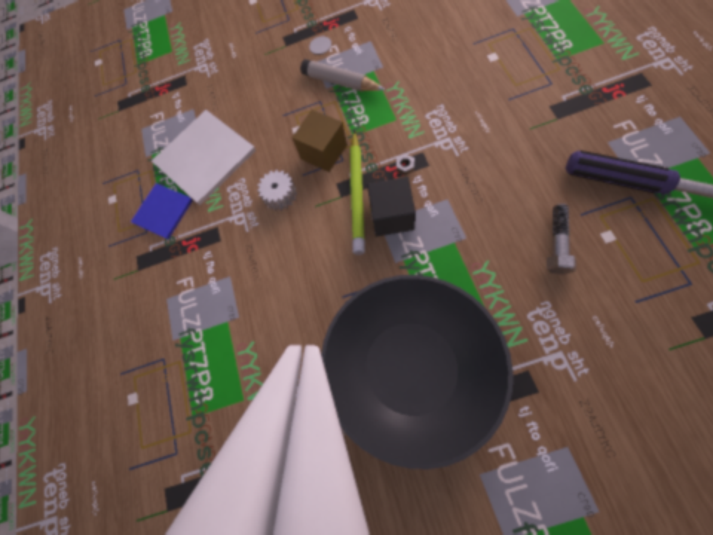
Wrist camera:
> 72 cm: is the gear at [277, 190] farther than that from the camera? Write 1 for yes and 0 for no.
0
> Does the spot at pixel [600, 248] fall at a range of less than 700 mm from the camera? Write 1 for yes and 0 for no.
1
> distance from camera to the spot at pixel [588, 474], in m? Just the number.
0.276
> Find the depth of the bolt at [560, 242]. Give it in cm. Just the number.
31.6
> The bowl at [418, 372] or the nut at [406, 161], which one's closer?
bowl
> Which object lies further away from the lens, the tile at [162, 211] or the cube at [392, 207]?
tile
